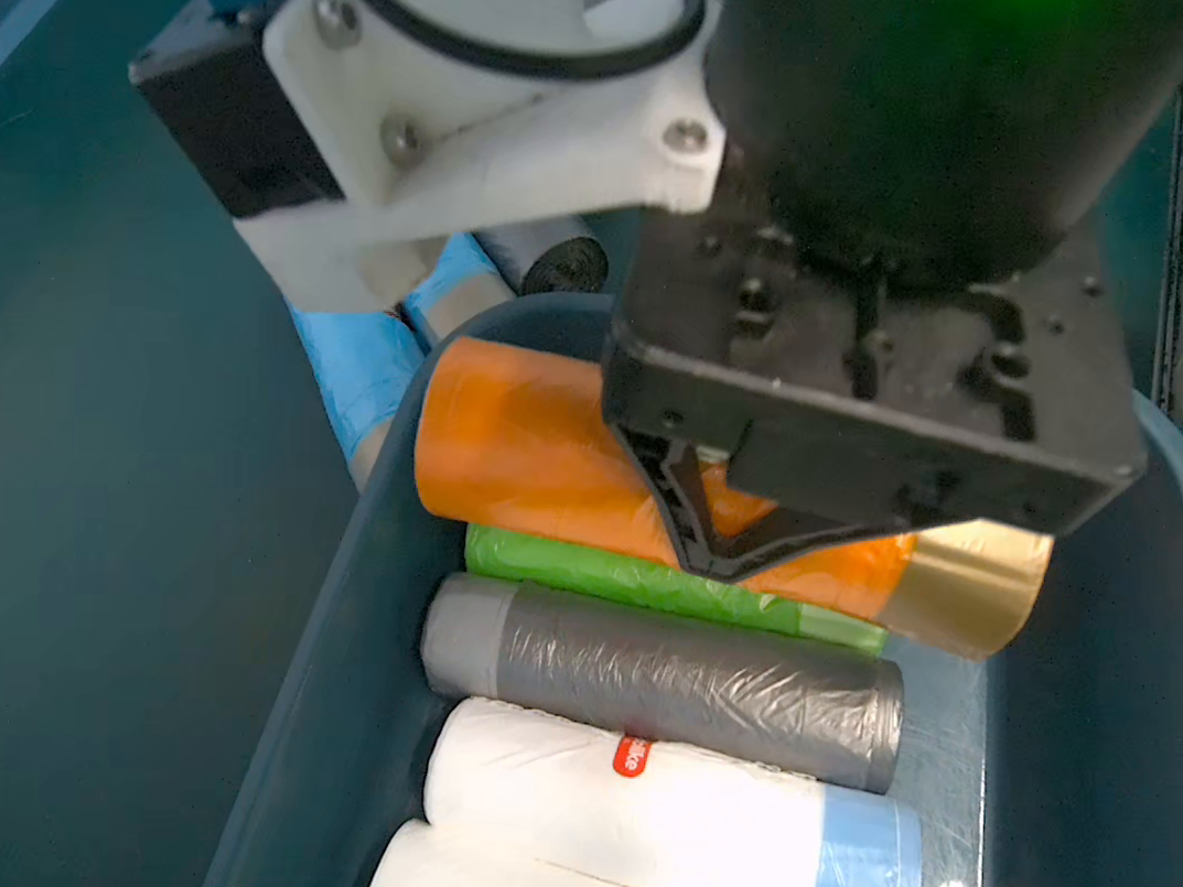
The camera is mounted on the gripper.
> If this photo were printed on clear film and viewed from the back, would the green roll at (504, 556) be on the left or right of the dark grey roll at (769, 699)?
Right.
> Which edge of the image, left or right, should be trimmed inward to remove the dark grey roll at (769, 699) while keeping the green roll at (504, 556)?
Right.
